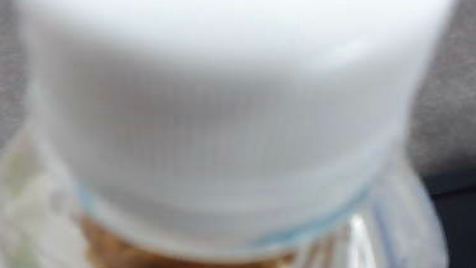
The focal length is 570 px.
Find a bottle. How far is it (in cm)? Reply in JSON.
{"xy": [210, 254], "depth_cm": 24.5}
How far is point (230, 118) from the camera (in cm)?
26.9
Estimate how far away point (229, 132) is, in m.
0.27
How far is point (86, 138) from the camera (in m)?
0.28
